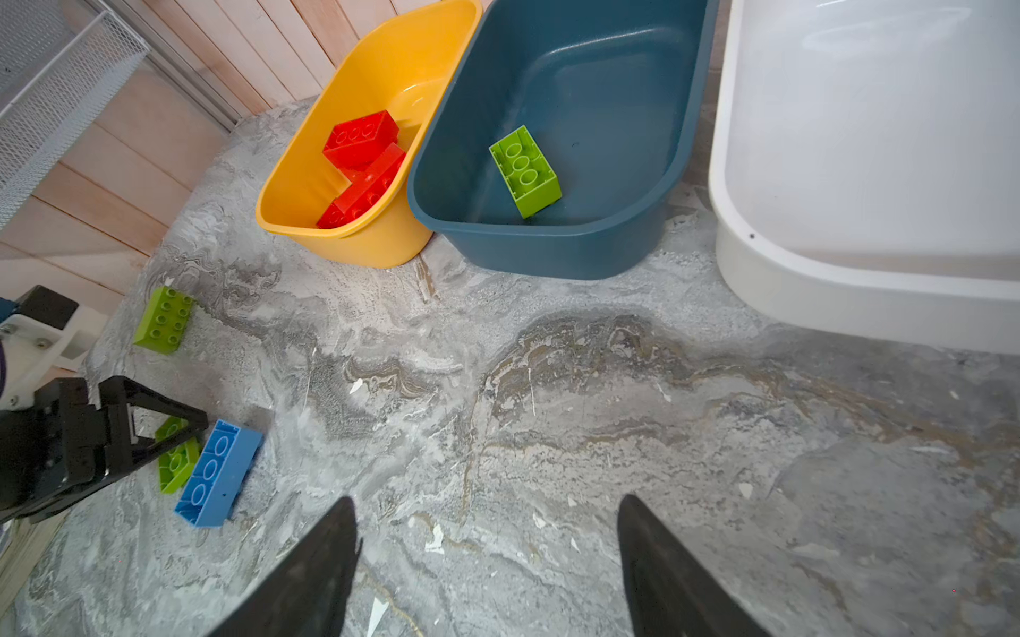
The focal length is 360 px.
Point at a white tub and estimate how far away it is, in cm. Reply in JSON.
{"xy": [866, 169], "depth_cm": 19.3}
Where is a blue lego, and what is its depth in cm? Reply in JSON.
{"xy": [231, 445], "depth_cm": 26.8}
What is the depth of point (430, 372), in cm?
25.5
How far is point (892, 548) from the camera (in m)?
0.136
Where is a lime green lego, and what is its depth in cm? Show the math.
Position in the image: (533, 182)
Edge pixels: (506, 183), (545, 159)
Size in the image = √((545 − 506)² + (183 − 159)²) = 46 px
Actual size ≈ 3.2 cm
Depth = focal length × actual size ÷ size in the image = 360 × 3.2 ÷ 46 = 25.0 cm
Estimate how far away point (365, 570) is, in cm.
21.4
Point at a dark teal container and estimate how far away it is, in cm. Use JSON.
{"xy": [593, 71], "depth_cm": 31.0}
